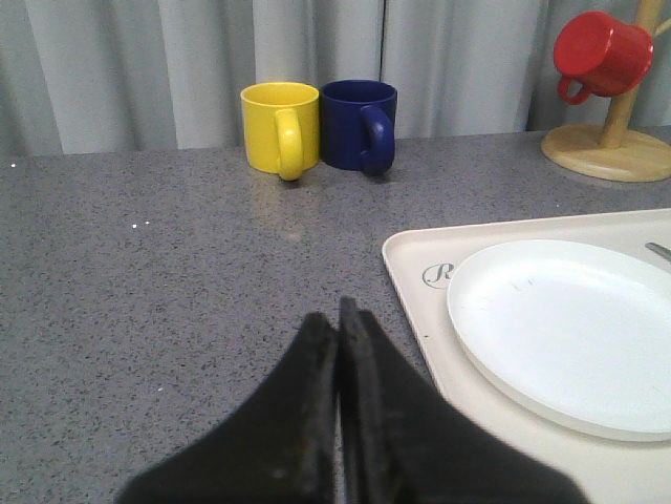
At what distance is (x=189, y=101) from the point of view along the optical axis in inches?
24.24

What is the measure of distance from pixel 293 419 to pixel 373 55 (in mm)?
591

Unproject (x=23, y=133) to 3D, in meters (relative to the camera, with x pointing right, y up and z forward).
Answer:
(-0.395, 0.119, 0.654)

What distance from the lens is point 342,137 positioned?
22.59 inches

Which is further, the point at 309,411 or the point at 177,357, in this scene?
the point at 177,357

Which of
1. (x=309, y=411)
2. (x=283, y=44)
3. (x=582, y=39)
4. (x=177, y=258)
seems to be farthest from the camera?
(x=283, y=44)

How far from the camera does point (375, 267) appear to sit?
430 mm

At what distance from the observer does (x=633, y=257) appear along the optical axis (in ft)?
1.324

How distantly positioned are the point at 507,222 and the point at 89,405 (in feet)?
1.187

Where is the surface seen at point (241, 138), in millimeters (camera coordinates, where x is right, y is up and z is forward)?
(-122, 117, 664)

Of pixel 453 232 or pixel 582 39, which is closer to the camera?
pixel 453 232

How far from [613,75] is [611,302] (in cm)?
25.1

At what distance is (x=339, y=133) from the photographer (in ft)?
1.881

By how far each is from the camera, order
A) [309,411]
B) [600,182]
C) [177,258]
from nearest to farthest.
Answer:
[309,411], [177,258], [600,182]

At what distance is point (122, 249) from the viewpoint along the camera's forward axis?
452 millimetres

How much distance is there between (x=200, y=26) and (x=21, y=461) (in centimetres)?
46.3

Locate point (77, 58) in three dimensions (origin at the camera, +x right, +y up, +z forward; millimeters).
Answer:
(-291, 191, 581)

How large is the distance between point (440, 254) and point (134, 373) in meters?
0.257

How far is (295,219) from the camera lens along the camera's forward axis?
496 mm

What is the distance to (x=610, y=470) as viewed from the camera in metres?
0.276

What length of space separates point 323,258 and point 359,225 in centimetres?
6.4

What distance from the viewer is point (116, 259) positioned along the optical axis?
438mm

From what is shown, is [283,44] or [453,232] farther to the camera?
[283,44]
